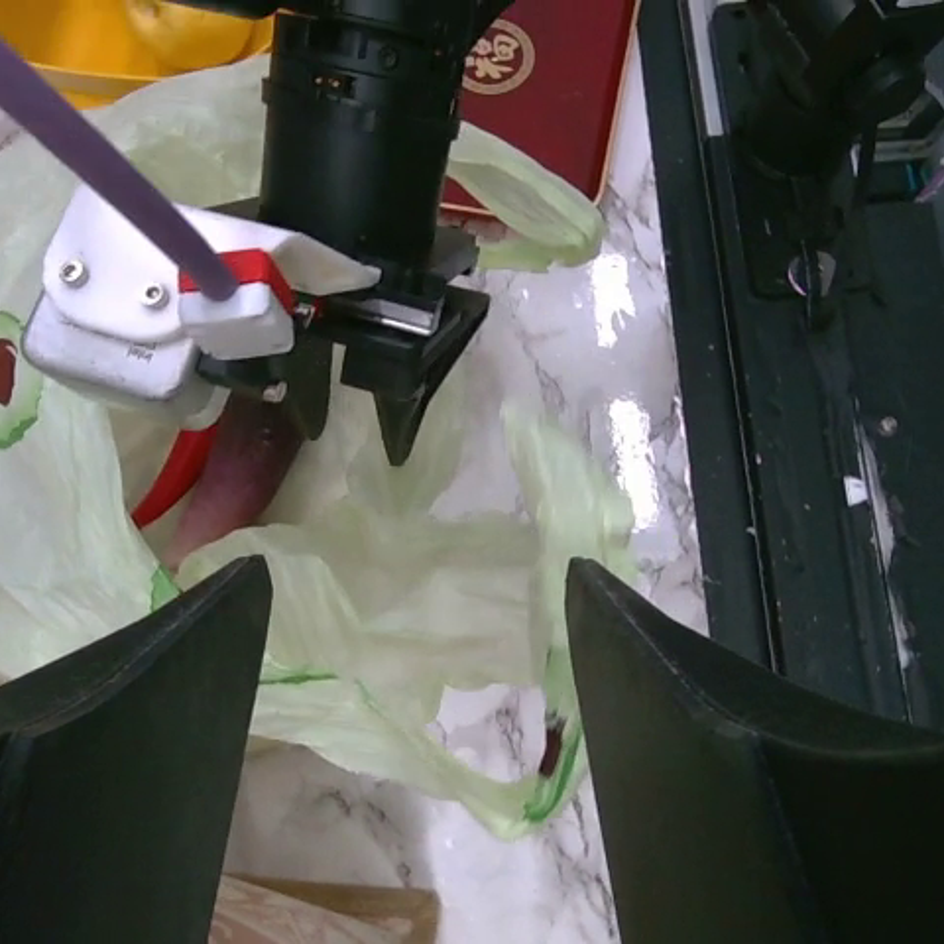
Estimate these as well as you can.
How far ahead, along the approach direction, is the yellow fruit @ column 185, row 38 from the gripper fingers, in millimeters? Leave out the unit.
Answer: 407
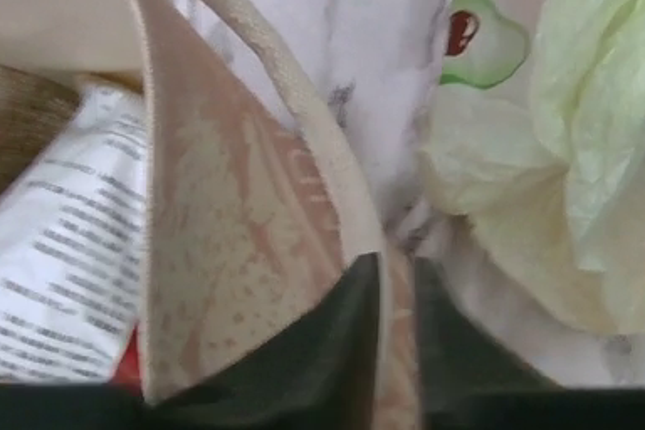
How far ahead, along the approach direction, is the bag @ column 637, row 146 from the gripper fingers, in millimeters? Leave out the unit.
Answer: 30
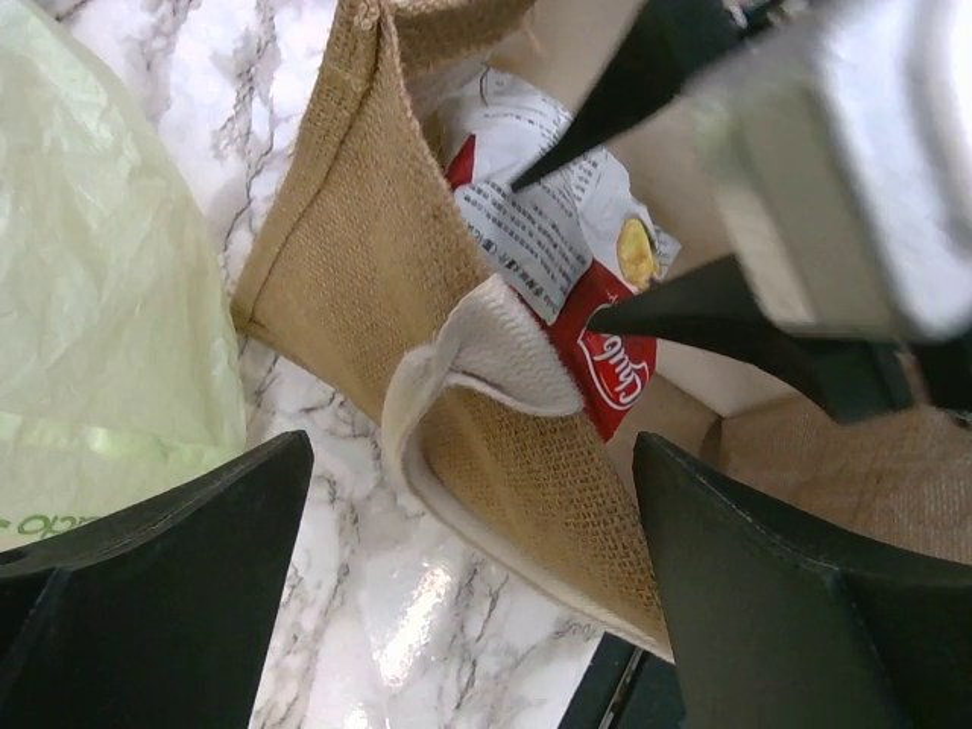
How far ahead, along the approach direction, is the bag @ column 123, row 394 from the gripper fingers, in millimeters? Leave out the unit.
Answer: 66
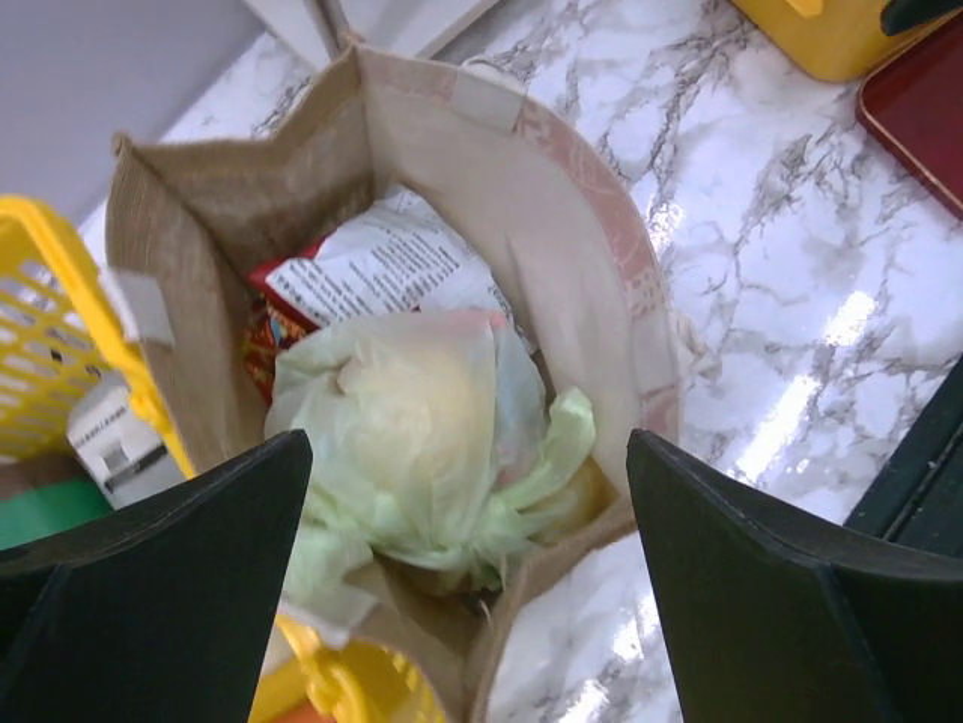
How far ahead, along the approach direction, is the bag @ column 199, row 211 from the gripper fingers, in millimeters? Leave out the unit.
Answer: 201
